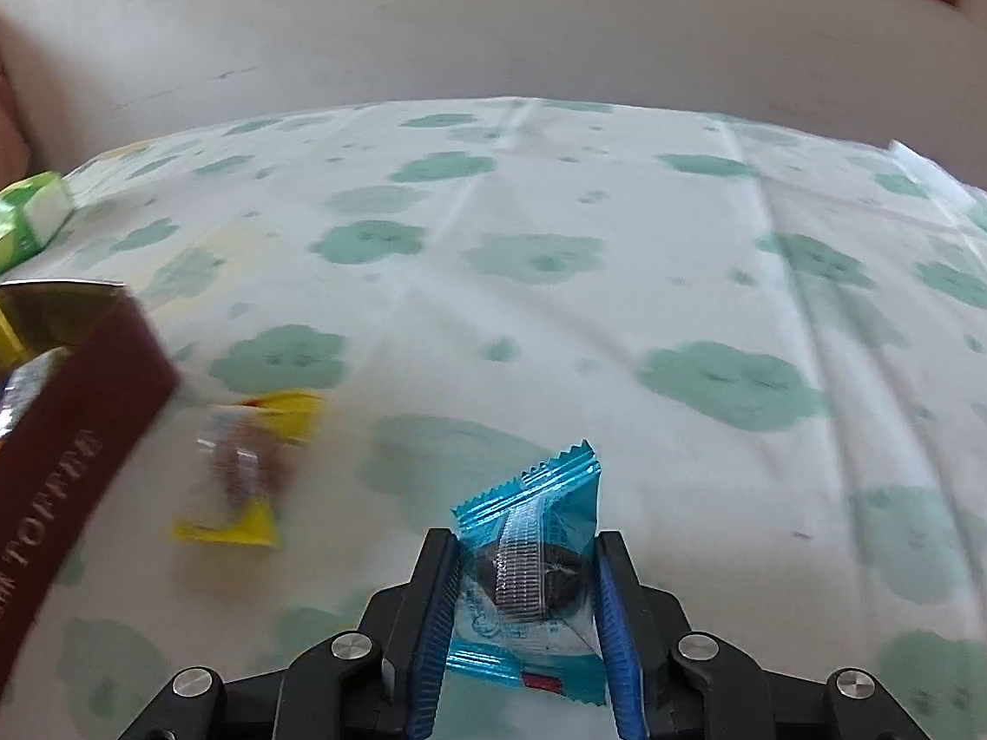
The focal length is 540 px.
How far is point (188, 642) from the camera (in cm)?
12.5
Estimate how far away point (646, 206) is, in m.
0.280
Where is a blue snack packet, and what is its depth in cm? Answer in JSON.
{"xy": [526, 631], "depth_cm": 9.8}
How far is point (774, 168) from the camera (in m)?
0.326
